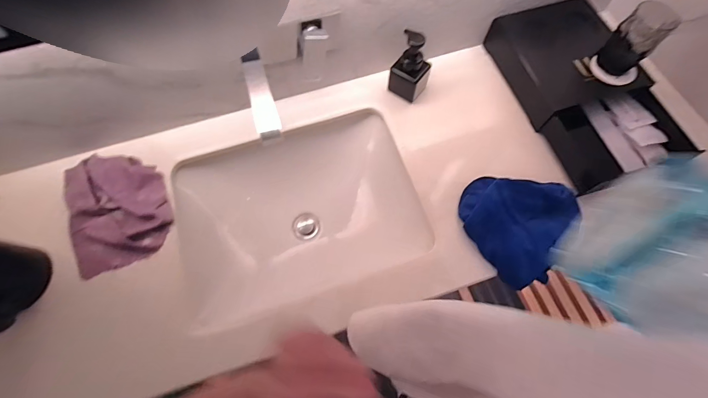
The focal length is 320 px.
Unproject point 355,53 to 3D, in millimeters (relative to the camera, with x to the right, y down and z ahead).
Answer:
(2, -311, 683)

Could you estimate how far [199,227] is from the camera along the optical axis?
2.229 feet

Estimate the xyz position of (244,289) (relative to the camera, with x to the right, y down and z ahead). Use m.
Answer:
(-0.266, 0.219, 0.777)

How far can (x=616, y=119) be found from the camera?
654 millimetres

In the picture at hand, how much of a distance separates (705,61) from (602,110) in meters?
0.224

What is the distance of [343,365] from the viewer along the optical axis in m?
0.192

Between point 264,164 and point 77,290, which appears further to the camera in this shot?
point 264,164

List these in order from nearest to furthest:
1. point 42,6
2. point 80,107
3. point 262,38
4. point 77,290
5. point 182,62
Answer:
1. point 42,6
2. point 77,290
3. point 80,107
4. point 182,62
5. point 262,38

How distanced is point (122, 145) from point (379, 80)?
0.576 m

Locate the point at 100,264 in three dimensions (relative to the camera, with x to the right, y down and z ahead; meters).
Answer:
(-0.477, 0.123, 0.604)

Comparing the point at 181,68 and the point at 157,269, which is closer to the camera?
the point at 157,269

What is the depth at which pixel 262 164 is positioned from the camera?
77.8 cm

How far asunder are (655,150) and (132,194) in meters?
1.047

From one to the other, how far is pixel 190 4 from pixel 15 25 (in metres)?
0.470

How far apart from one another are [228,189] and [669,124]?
3.016 feet

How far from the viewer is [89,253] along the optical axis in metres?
0.610

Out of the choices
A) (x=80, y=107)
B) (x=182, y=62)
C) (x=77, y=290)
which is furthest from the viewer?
(x=182, y=62)

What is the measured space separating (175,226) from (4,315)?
0.917 feet

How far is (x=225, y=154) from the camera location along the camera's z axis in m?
0.753

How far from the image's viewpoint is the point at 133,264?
0.595 m

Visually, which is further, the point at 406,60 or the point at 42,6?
the point at 406,60

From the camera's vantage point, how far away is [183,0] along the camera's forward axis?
2.437ft

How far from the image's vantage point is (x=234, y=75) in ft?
3.145
